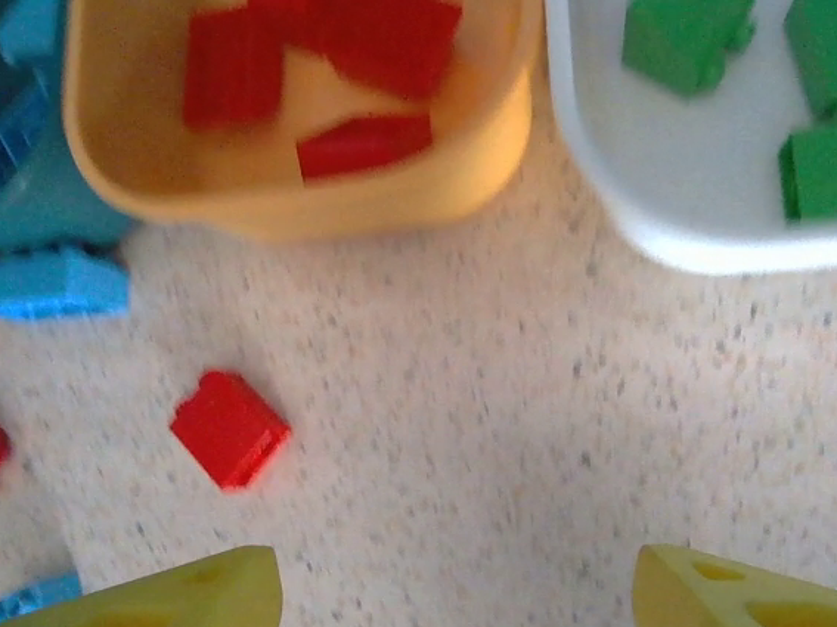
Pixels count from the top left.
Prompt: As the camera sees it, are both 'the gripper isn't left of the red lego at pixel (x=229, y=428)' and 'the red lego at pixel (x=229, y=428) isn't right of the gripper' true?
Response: yes

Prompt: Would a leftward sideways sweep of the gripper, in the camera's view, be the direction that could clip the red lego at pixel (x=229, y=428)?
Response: yes

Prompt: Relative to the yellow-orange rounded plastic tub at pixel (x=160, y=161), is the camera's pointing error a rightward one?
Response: yes

